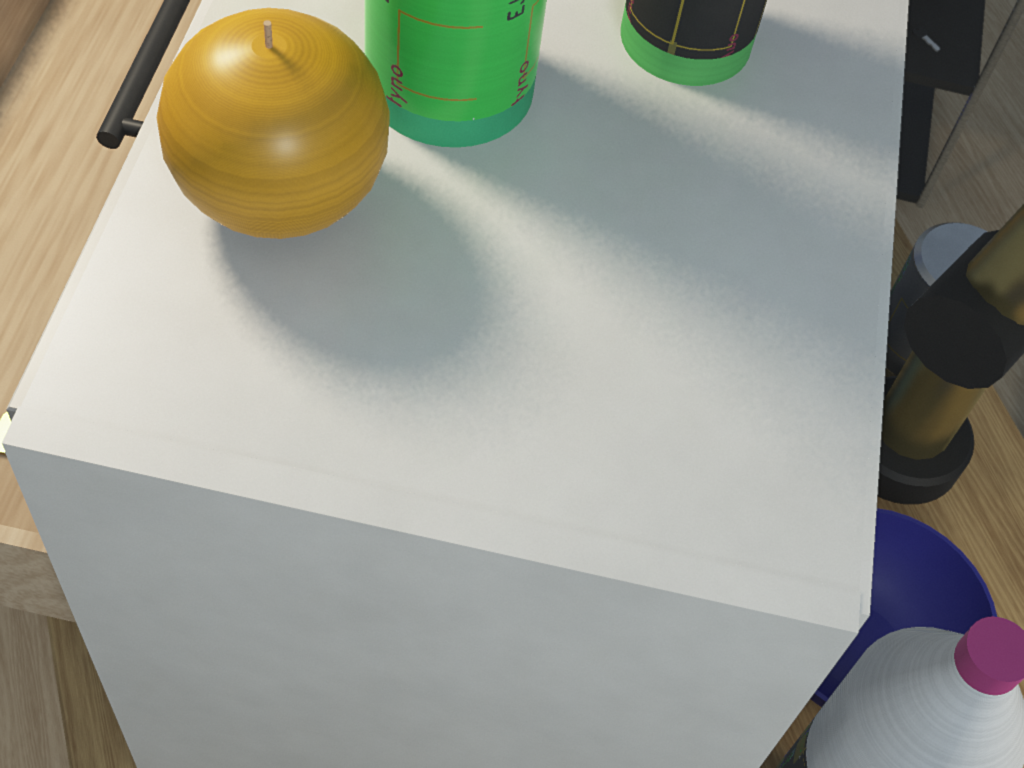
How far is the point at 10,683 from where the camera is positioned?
1.70 meters

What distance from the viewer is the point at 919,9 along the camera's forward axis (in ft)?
6.96

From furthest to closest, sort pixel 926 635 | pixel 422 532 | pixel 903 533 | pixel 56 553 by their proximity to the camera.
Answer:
pixel 903 533
pixel 926 635
pixel 56 553
pixel 422 532

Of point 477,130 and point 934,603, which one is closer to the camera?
point 477,130

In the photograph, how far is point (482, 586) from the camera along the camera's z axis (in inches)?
19.26

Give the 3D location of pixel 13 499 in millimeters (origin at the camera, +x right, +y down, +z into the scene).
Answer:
(-245, 57, 694)

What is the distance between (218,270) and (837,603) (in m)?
0.25

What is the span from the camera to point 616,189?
558mm

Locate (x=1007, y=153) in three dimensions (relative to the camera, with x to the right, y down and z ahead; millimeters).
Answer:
(818, -381, 2334)

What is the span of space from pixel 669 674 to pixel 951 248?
579 millimetres

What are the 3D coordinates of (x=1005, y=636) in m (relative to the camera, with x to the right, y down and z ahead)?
(0.214, 0.110, 0.613)

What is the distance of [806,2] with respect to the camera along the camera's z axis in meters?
0.63

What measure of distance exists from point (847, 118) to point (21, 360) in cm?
43.4

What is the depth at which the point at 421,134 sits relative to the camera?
55.9 centimetres

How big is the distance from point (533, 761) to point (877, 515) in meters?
0.40

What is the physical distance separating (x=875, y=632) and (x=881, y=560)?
4.8 centimetres

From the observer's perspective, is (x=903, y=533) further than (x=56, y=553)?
Yes

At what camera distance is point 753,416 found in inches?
19.89

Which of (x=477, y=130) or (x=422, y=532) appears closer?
(x=422, y=532)

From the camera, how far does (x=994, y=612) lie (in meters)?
0.90

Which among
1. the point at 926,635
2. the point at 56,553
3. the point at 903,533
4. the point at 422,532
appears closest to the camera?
the point at 422,532

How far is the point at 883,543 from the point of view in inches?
37.47

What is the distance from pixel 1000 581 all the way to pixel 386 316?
62.6 centimetres
